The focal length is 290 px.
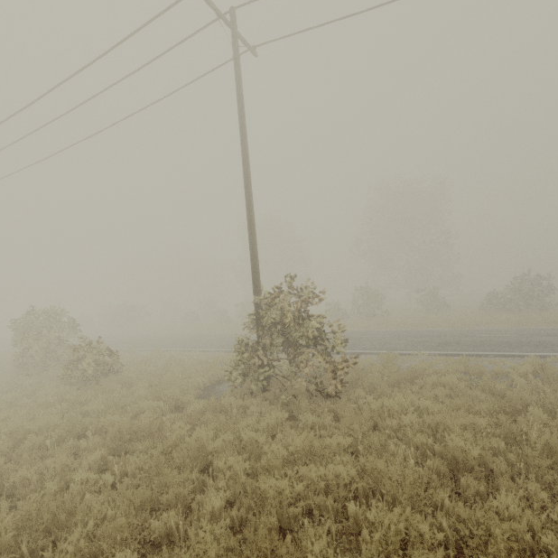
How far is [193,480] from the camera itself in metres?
5.08

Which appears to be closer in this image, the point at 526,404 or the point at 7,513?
the point at 7,513

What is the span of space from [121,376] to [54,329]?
26.6 ft

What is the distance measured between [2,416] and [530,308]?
33073 millimetres

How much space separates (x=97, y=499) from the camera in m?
4.51

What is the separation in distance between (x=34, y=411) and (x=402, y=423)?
10219 millimetres

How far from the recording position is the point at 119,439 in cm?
669

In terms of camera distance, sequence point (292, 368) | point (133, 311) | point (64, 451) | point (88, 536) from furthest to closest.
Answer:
point (133, 311)
point (292, 368)
point (64, 451)
point (88, 536)

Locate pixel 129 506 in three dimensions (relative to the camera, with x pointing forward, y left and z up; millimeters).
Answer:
(4566, 2364, -3615)

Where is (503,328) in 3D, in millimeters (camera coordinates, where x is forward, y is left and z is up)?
(16952, -13235, -2937)

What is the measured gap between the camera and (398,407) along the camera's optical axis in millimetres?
6924

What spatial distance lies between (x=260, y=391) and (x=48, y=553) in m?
5.79

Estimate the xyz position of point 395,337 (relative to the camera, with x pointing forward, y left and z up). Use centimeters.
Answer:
(1607, -647, -328)

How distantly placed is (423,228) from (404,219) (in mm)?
2989

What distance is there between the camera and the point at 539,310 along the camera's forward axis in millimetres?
22830

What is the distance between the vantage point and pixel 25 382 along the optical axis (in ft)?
39.3

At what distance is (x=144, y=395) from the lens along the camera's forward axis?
29.6 feet

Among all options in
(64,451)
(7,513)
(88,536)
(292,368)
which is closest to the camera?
(88,536)

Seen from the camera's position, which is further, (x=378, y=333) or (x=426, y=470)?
(x=378, y=333)

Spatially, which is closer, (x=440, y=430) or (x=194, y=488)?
(x=194, y=488)
